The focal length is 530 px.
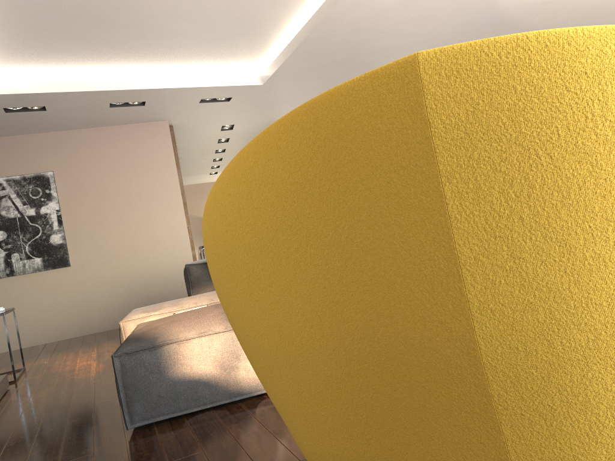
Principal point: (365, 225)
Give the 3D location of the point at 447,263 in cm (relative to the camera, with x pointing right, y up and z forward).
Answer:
(12, -6, 78)

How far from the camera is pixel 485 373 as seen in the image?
81 cm

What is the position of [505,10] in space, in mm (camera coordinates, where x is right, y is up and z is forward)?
(1313, 2015, 4955)

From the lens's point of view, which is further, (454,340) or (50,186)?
(50,186)

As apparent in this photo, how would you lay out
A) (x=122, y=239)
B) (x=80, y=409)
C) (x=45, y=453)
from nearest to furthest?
(x=45, y=453) → (x=80, y=409) → (x=122, y=239)

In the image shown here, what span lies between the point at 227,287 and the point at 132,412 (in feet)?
5.50

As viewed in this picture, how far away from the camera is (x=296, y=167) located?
86cm

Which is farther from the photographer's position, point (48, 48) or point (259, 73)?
point (259, 73)

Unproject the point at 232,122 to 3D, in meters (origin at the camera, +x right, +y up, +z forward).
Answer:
(-1.91, 1.47, 7.59)

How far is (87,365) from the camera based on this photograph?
4.36 m

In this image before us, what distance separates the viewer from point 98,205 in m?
6.52

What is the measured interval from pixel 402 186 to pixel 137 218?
258 inches

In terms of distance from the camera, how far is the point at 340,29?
4.69 m

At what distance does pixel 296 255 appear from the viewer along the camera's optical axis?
914 mm

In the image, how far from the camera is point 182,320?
280 cm

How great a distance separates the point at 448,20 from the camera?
4959mm

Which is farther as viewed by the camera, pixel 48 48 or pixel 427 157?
pixel 48 48

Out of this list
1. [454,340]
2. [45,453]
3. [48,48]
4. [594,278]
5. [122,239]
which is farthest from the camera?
[122,239]

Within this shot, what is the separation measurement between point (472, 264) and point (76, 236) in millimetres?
6757

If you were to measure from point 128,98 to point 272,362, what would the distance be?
210 inches

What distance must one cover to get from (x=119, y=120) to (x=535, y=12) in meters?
4.88

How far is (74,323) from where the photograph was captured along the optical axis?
639 cm

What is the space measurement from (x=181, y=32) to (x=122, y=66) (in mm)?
963
